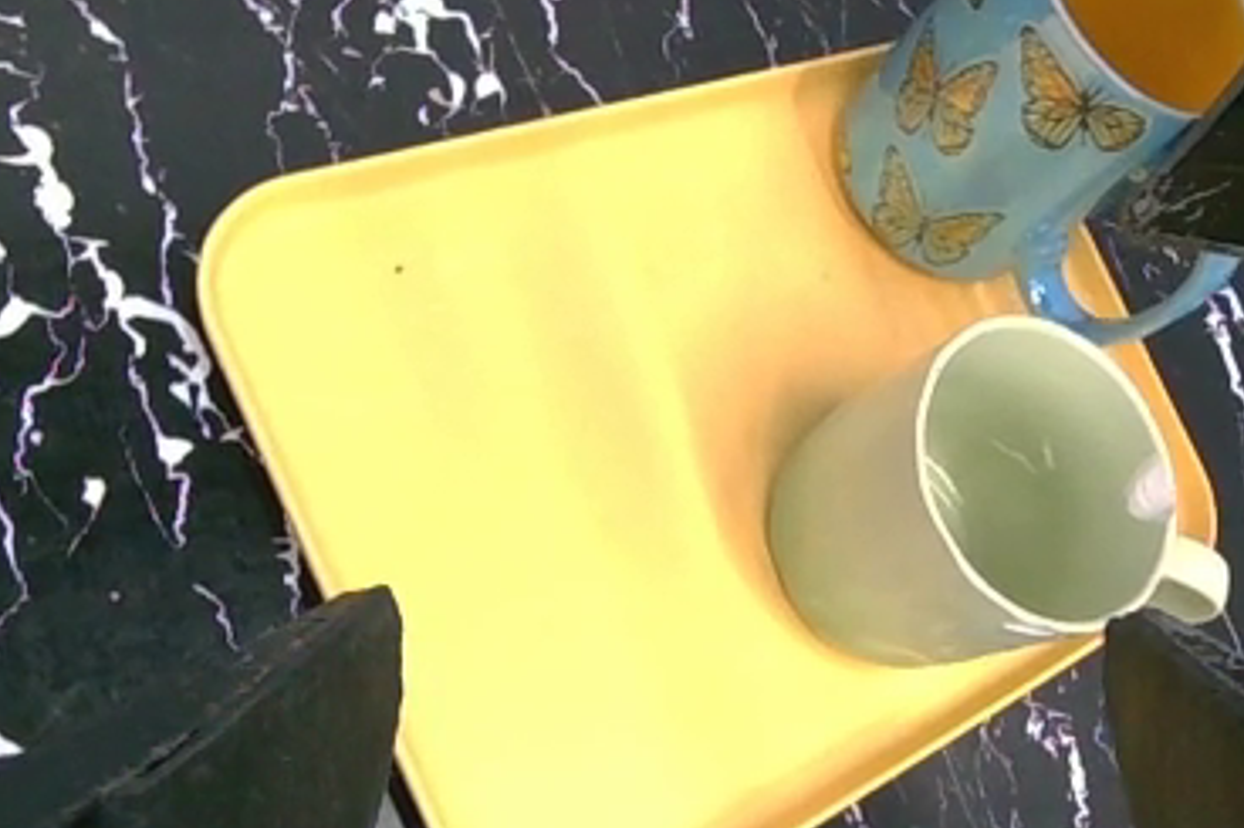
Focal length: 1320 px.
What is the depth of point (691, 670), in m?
0.378
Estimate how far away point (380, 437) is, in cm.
35.3
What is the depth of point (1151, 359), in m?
0.501
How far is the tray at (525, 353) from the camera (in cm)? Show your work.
Physical span ≈ 22.2 cm
Edge pixels: (527, 127), (833, 812)
Span in pixels = √((833 − 527)² + (812 − 127)²) = 750 px
Distance from the camera = focal length × physical span / span in pixels = 1320 × 22.2 / 750 = 39.1 cm
